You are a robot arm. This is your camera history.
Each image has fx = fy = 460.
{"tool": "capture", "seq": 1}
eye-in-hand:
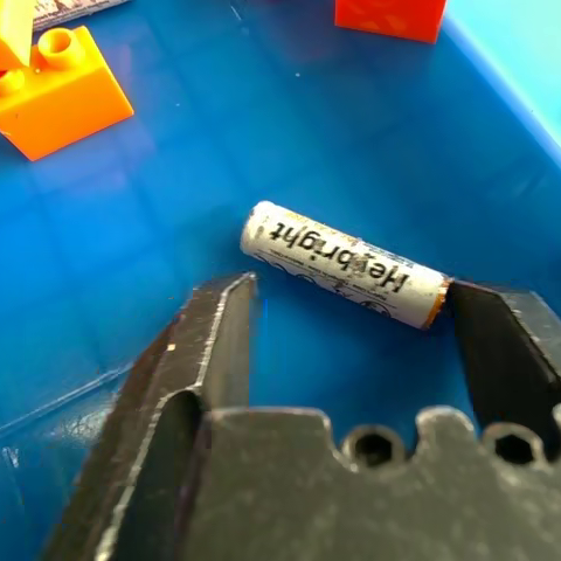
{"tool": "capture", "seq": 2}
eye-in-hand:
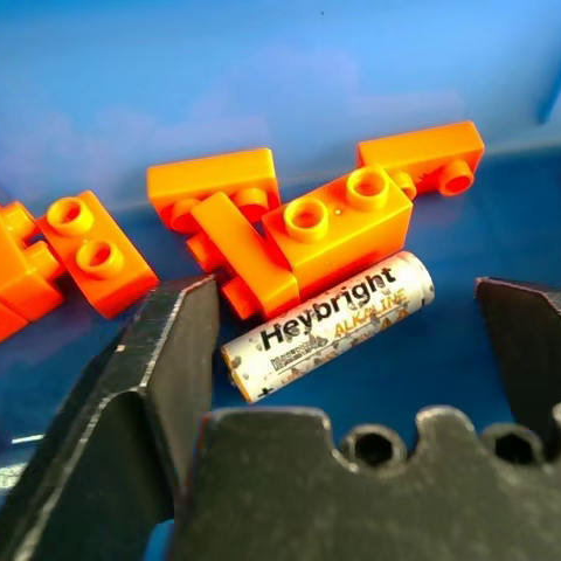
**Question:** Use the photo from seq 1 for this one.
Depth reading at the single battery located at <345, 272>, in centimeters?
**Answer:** 10.4

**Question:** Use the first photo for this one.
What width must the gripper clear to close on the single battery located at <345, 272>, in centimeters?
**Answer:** 1.3

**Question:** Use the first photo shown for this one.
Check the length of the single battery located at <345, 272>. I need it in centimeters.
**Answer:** 4.9

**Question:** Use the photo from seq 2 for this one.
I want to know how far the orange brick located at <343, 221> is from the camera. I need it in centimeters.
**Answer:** 10.2

